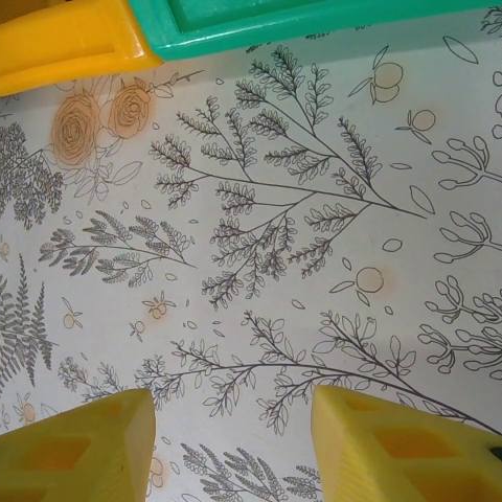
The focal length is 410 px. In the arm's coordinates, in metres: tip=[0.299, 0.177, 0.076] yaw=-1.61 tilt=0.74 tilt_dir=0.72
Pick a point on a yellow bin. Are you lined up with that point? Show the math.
Yellow bin: pixel (12, 46)
Where the gripper would land, going straight down: (325, 358)
Gap right in the image ≈ -0.118 m
Gap up in the image ≈ 0.133 m
Image right, in the arm's axes = (cos(yaw), sin(yaw)) = (cos(-1.61), sin(-1.61)) = (-0.039, -0.999)
Image up, in the arm's axes = (-sin(yaw), cos(yaw)) = (0.999, -0.039)
Move = gap right · image right + gap up · image up = -0.118 · (-0.039, -0.999) + 0.133 · (0.999, -0.039) = (0.137, 0.113) m
Target = tip + move = (0.299, 0.177) + (0.137, 0.113) = (0.436, 0.290) m
Length of the move = √(0.137² + 0.113²) = 0.178 m
Lined up (within 0.02 m)? 0.178 ≥ 0.02, so no
